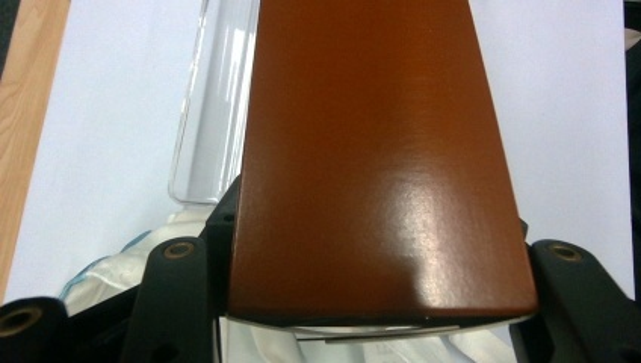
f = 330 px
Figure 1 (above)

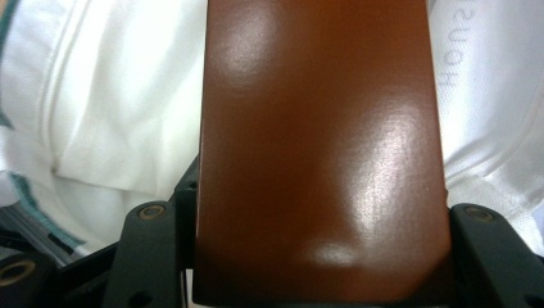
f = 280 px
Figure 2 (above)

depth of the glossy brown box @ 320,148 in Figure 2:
7.3 cm
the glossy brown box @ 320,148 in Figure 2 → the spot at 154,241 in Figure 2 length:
4.6 cm
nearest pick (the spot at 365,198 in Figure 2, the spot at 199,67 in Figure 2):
The spot at 365,198 in Figure 2
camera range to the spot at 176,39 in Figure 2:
20.5 cm
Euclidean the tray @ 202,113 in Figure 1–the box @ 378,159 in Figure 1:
25.1 cm
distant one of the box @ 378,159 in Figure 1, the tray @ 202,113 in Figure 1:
The tray
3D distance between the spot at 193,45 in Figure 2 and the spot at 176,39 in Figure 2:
1.3 cm
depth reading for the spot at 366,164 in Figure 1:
7.6 cm
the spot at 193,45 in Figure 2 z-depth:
21.4 cm
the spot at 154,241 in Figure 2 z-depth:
6.3 cm
